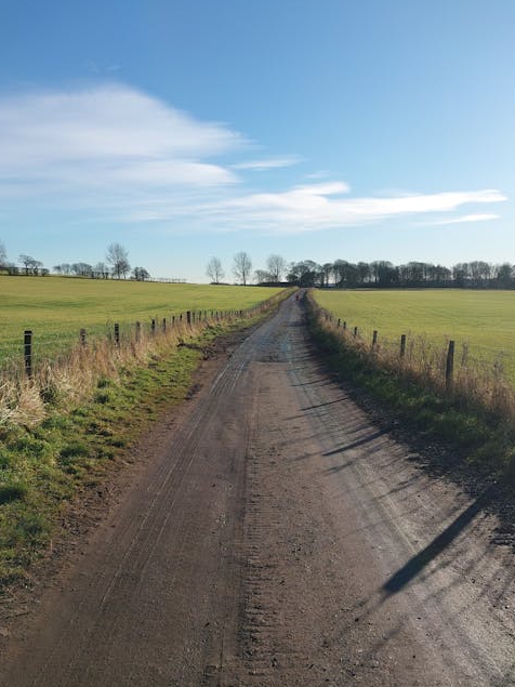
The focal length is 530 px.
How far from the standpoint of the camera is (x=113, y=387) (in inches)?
525

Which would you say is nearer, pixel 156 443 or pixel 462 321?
pixel 156 443

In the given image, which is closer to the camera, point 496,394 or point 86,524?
point 86,524

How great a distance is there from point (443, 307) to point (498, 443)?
73.7m

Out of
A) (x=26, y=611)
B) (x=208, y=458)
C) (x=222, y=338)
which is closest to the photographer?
(x=26, y=611)

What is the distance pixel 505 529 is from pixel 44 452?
650cm

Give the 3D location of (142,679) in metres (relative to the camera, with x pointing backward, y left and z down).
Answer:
(-3.62, 0.79, 2.30)

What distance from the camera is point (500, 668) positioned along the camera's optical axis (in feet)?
12.3

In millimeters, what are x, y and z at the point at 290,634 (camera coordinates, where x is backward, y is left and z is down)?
(-4103, -256, 2254)

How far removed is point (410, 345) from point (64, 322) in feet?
94.4

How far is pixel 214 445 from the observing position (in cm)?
945

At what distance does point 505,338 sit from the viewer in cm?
3798

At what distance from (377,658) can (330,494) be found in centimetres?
331

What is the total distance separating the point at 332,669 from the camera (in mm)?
3711

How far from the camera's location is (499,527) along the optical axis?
6.21 metres

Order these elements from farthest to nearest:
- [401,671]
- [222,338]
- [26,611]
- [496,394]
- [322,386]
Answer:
[222,338], [322,386], [496,394], [26,611], [401,671]

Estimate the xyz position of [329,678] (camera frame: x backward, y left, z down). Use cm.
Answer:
(-362, -49, 229)

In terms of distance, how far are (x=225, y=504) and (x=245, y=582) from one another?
6.17ft

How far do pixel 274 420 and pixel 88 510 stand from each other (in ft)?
17.9

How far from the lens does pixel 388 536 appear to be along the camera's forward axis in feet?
19.3

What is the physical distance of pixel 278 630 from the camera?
164 inches

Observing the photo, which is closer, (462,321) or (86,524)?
(86,524)

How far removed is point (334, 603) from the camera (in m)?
4.56
